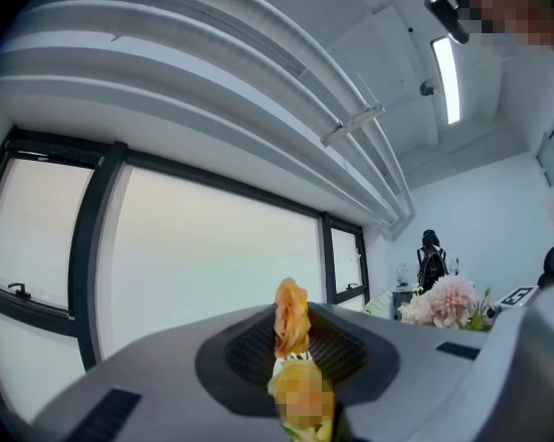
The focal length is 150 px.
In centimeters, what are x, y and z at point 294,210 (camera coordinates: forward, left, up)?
(133.3, -15.0, 9.5)

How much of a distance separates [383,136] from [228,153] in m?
0.984

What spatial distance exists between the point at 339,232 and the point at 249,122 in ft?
4.825

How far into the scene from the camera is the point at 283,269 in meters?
1.125

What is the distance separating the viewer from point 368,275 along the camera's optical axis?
181.7 centimetres

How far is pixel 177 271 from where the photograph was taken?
0.707 m

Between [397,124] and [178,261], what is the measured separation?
11.234 feet

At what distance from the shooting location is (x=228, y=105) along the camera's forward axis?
0.688 m

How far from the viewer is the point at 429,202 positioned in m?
1.976

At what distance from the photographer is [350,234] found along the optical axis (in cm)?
188.9

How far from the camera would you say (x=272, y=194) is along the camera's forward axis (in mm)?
1168

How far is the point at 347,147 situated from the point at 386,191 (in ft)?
3.089

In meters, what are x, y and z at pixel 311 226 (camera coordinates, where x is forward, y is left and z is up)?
(1.463, -0.336, -0.054)

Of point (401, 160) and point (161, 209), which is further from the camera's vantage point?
point (401, 160)

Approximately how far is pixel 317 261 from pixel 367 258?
3.389 ft

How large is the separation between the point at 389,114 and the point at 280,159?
2.407m

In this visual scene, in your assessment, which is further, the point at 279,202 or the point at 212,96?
the point at 279,202

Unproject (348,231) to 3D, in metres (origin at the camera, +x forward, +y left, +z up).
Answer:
(1.817, -0.916, -0.132)

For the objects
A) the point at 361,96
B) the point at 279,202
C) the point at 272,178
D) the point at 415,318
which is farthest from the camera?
the point at 279,202

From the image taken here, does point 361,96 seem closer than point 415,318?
No

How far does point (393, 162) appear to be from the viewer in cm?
101.3

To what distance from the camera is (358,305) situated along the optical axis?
1.616 m

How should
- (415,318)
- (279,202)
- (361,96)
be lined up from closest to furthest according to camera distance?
(415,318)
(361,96)
(279,202)
